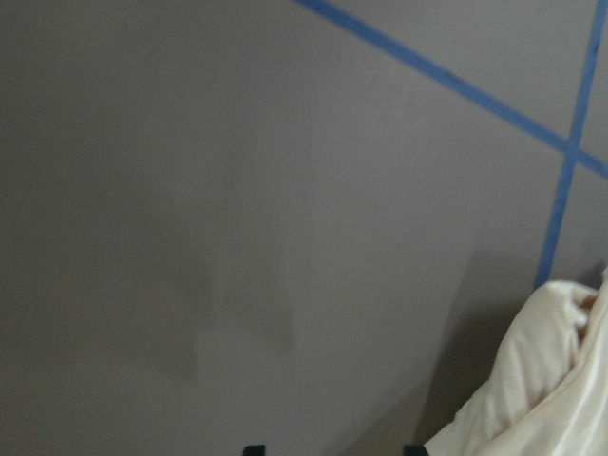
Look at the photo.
depth of the spot at x=387, y=248 Roughly 10.6 in
Which is more close to camera, the spot at x=479, y=40 or the spot at x=267, y=223? The spot at x=267, y=223
What's the depth of the spot at x=166, y=58 in this frame? Roughly 9.1 in
Find the distance between the spot at x=100, y=394 and the camera. Roughly 8.3 in
How far away does the spot at x=396, y=359 sit from the point where this was shot? Roughly 10.5 in
I'd like the distance from the camera to the spot at x=373, y=440. Roughly 10.1 in
Not the pixel distance, the real one: how far is the spot at x=100, y=394 from the spot at x=267, y=223? Roughly 4.6 in
